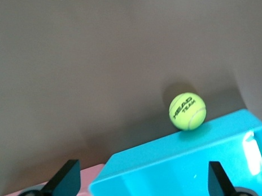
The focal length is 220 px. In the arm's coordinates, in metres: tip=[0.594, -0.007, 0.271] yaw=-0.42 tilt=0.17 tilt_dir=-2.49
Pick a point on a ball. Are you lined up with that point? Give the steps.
Ball: pixel (187, 111)
Spot straight below the gripper: (164, 80)
Error right in the image: about 0.042 m
Error up in the image: about -0.038 m
Image right, in the arm's axes = (cos(yaw), sin(yaw)) = (cos(-0.42), sin(-0.42)) = (0.913, -0.408)
Image up, in the arm's axes = (-sin(yaw), cos(yaw)) = (0.408, 0.913)
Move = error right * image right + error up * image up = 0.042 * (0.913, -0.408) + (-0.038) * (0.408, 0.913) = (0.023, -0.052) m
New position = tip + move = (0.594, -0.007) + (0.023, -0.052) = (0.617, -0.059) m
Distance to move = sqrt(0.023^2 + (-0.052)^2) = 0.057 m
Lined up (within 0.02 m)? 0.057 >= 0.02, so no
